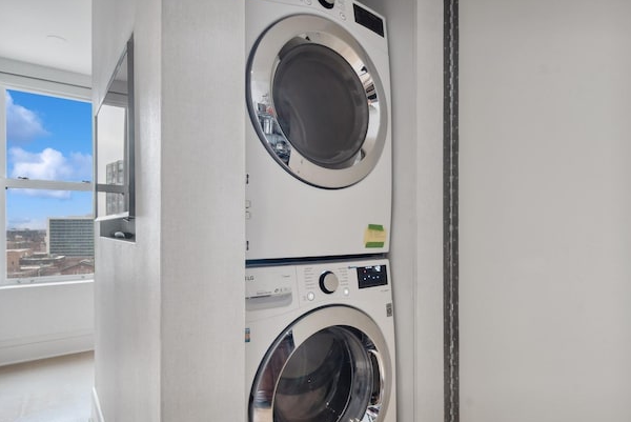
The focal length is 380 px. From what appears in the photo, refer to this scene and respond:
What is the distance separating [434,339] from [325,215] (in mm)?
618

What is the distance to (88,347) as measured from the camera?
11.3 ft

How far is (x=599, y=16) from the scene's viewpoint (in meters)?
1.11

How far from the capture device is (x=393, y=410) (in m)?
1.37

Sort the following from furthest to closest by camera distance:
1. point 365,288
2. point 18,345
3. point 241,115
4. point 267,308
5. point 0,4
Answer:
1. point 18,345
2. point 0,4
3. point 365,288
4. point 267,308
5. point 241,115

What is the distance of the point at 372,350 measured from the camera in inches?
52.4

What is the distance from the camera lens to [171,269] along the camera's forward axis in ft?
2.80

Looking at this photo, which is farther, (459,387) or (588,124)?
(459,387)

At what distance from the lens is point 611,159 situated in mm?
1088

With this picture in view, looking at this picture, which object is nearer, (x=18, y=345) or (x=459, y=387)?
(x=459, y=387)

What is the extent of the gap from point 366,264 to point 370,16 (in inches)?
36.1

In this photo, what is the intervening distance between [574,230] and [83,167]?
385cm

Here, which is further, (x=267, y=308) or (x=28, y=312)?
(x=28, y=312)

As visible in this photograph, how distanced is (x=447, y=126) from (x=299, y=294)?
2.71 feet

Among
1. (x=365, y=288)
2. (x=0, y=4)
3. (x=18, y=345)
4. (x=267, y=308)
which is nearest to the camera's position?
(x=267, y=308)

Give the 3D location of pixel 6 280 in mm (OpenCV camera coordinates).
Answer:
(-2617, 589, 3220)

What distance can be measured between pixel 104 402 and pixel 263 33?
185 centimetres

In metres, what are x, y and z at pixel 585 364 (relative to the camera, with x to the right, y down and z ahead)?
(0.80, 0.46, 1.12)

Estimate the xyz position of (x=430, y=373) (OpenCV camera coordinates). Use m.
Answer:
(0.41, 0.58, 1.36)

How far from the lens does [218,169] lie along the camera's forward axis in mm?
909

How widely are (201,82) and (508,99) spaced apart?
100cm

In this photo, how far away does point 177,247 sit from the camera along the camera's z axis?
33.8 inches

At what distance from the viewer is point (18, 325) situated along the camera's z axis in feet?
10.3
